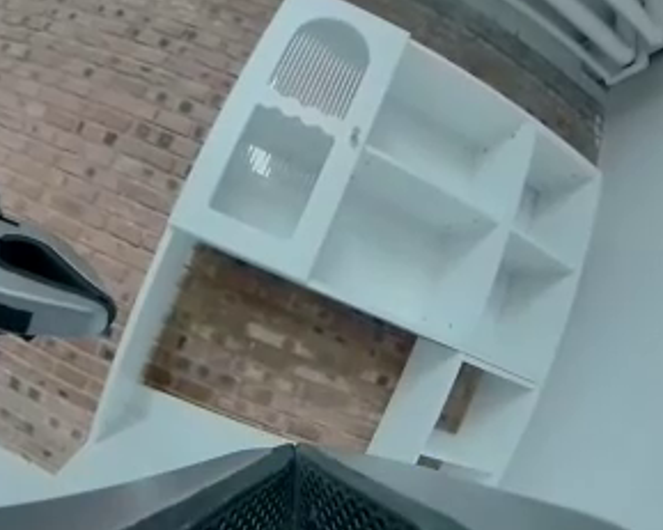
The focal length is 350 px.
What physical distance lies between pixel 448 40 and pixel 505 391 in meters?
1.211

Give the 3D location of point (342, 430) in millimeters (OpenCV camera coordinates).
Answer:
(42, 517, 1022)

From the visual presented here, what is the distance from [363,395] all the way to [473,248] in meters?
0.547

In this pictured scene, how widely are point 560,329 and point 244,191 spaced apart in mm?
896

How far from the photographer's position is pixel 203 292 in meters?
0.946

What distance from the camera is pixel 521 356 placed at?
902 millimetres

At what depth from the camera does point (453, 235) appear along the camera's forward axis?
3.254 ft

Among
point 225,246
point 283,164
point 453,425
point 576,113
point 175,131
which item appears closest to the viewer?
point 225,246

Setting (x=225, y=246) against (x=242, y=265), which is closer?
(x=225, y=246)

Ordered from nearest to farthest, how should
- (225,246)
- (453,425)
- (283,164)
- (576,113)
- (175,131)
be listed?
(225,246), (283,164), (175,131), (453,425), (576,113)

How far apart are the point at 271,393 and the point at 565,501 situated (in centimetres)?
94.5

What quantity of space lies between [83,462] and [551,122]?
182.4cm

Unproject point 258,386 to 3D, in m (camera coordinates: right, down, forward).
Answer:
(-0.214, 0.360, 0.971)

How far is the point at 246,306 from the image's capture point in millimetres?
971

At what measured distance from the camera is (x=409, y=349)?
3.528ft

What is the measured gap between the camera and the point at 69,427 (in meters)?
0.840

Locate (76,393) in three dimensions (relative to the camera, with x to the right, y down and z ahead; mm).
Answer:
(-768, 388, 851)

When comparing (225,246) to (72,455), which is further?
(72,455)

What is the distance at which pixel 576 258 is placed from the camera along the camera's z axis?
88.5 centimetres

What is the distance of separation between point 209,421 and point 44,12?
1.490 metres

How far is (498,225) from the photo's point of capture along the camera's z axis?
824mm

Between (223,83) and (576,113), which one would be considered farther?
(576,113)

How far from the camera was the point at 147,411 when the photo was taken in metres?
0.821
